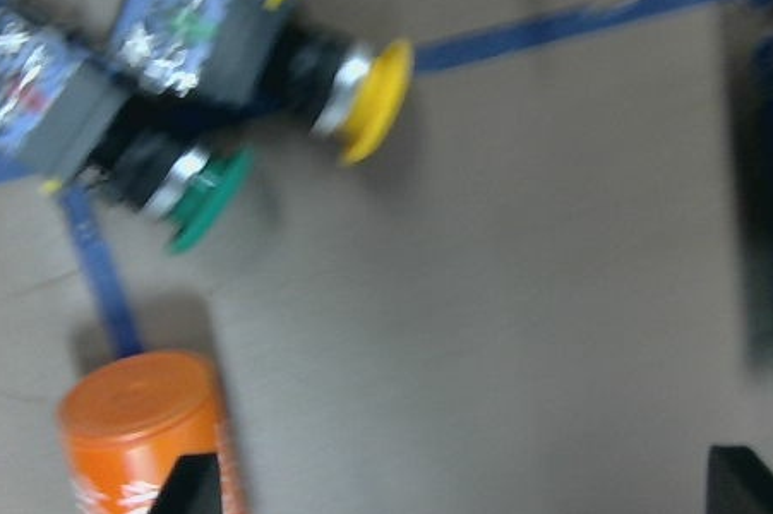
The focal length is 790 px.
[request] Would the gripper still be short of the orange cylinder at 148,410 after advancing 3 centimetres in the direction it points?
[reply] Yes
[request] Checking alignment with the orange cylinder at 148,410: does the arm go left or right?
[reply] Left
